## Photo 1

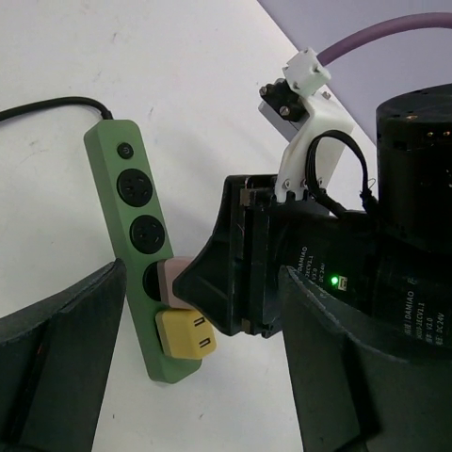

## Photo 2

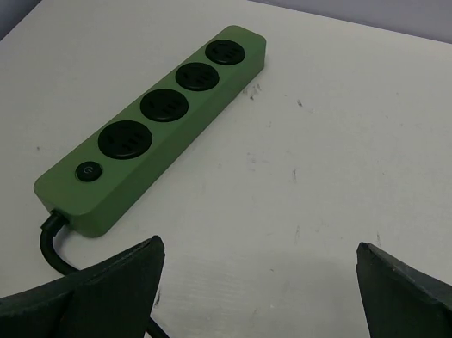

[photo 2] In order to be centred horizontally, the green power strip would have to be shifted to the right.
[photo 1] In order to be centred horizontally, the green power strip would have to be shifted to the right.
